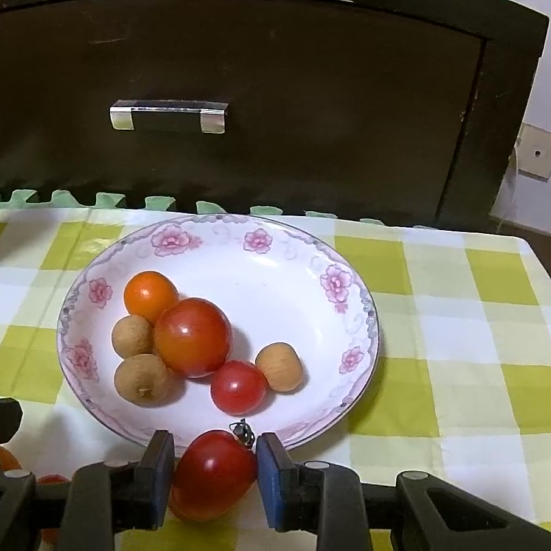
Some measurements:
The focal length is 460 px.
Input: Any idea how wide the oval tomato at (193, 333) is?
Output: 4.0 cm
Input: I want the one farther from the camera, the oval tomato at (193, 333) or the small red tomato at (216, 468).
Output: the oval tomato
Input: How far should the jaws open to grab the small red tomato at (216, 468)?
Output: 2.3 cm
